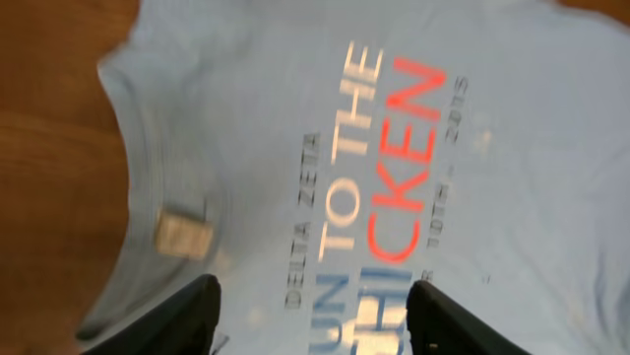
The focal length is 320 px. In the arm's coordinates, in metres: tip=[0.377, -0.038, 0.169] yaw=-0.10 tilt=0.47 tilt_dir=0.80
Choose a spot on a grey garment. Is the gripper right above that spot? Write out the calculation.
Grey garment: pixel (226, 74)
Going straight down, the gripper lands at: (250, 201)
Offset right in the image ≈ -0.018 m
Offset up in the image ≈ 0.097 m
Image right, in the arm's axes = (cos(yaw), sin(yaw)) = (cos(-0.10), sin(-0.10)) = (0.995, -0.100)
Image up, in the arm's axes = (-sin(yaw), cos(yaw)) = (0.100, 0.995)
Move = offset right * image right + offset up * image up = -0.018 * (0.995, -0.100) + 0.097 * (0.100, 0.995) = (-0.008, 0.098) m
New position = tip + move = (0.377, -0.038) + (-0.008, 0.098) = (0.369, 0.060) m
Length of the move = sqrt((-0.008)^2 + 0.098^2) = 0.098 m
Lined up (within 0.02 m)? 0.098 >= 0.02, so no
